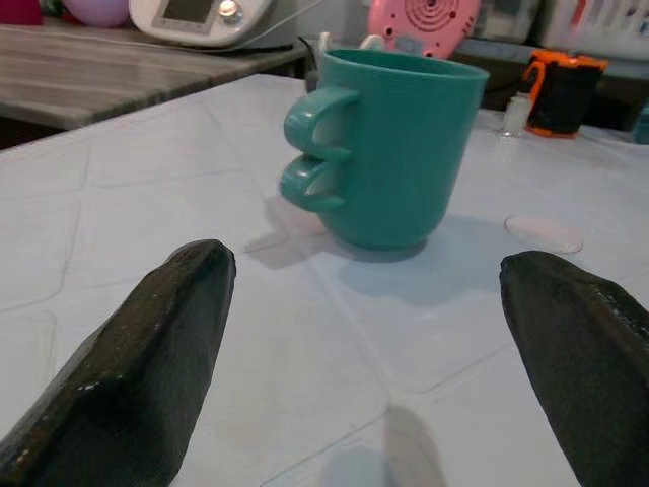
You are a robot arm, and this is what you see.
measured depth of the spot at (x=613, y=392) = 6.4 cm
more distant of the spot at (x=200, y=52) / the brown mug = no brown mug in view
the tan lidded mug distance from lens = not found
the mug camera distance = 17.9 cm
